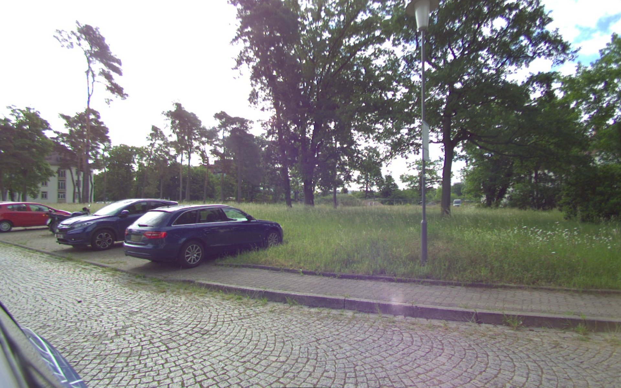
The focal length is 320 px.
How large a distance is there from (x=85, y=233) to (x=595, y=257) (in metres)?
12.7

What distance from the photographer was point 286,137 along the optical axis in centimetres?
2866

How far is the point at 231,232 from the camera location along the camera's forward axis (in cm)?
848

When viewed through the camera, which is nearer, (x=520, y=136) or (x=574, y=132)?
(x=574, y=132)

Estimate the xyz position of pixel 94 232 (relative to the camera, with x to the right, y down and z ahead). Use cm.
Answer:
(-660, 120, 1009)

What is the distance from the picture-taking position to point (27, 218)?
55.1 ft

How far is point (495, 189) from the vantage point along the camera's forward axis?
4378 centimetres

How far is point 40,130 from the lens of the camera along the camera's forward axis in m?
59.2

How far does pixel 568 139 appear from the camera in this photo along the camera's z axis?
1730 cm

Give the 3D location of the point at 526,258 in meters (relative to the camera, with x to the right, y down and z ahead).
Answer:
(4.17, 1.21, 6.09)

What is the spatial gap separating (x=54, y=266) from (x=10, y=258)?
188 cm

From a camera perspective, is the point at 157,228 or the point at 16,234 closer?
the point at 157,228

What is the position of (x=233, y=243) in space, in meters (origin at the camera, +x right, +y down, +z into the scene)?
(-1.91, 1.30, 8.51)

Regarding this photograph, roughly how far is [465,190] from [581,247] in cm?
4175

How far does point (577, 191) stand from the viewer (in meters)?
19.5

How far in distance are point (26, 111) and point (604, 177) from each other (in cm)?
8188

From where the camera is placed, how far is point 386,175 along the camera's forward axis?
71.7 ft

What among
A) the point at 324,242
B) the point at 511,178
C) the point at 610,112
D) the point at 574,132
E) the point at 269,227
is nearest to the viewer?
the point at 324,242

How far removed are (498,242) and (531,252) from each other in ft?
1.96

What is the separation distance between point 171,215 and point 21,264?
416 cm

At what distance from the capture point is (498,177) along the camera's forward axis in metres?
41.7

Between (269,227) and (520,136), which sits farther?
(520,136)

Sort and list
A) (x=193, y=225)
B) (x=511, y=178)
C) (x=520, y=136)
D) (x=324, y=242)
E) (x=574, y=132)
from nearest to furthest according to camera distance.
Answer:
(x=193, y=225) < (x=324, y=242) < (x=574, y=132) < (x=520, y=136) < (x=511, y=178)
